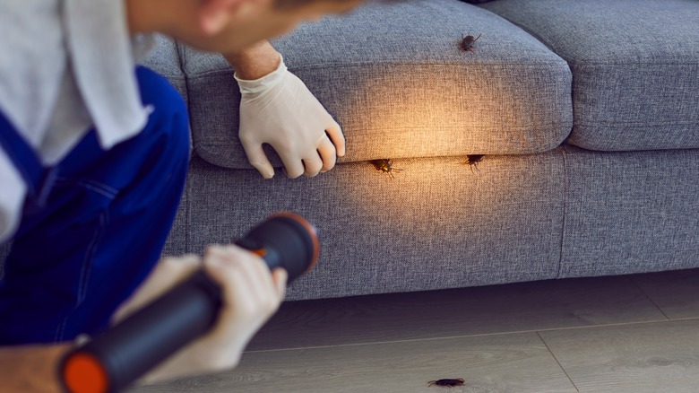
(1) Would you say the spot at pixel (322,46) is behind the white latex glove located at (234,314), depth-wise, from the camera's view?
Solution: yes
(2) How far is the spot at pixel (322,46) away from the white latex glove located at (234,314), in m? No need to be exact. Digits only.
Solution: 0.5
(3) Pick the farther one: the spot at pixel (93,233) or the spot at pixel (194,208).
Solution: spot at pixel (194,208)
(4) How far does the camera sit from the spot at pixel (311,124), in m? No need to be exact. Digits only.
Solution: 1.4
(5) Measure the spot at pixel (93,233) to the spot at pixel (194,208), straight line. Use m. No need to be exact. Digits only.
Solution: 0.3
